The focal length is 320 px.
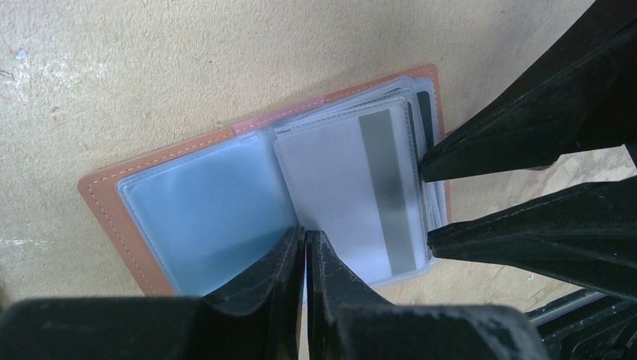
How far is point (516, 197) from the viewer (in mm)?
215

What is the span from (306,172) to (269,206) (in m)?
0.023

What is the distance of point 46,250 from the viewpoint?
0.122 m

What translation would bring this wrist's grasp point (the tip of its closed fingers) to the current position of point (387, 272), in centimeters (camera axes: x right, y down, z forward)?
(4.0, 2.1, 1.4)

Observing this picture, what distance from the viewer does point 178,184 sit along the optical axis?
129 mm

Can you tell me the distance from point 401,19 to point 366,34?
0.063 feet

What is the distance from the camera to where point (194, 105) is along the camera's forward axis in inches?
4.94

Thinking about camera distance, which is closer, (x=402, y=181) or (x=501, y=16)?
(x=402, y=181)

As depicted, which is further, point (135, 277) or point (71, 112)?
point (135, 277)

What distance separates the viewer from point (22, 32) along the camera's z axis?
0.331ft

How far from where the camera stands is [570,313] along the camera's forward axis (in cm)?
30.0

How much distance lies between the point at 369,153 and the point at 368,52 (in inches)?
1.85

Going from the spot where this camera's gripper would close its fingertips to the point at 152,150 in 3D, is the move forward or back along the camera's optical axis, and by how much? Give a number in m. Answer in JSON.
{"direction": "back", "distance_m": 0.023}

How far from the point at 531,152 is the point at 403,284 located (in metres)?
0.111

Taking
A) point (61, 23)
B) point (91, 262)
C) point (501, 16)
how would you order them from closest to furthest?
point (61, 23) → point (91, 262) → point (501, 16)

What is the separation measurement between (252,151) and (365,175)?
0.049m

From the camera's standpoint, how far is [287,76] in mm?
135

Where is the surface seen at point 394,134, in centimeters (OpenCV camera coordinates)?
(3.0, -2.0, 13.6)

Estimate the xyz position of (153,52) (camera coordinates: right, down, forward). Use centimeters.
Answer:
(-6.1, -4.7, 11.5)

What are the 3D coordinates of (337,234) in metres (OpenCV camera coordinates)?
(0.007, 0.024, 0.150)

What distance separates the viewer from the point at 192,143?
0.425 feet

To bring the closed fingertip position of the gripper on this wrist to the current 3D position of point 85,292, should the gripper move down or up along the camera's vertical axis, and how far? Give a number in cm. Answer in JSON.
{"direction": "down", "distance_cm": 2.1}

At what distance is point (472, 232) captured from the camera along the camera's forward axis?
111 millimetres

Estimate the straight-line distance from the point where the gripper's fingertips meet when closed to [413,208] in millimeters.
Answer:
51

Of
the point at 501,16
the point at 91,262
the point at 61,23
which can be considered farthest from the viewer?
the point at 501,16

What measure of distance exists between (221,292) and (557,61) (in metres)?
0.121

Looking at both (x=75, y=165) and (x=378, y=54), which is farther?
(x=378, y=54)
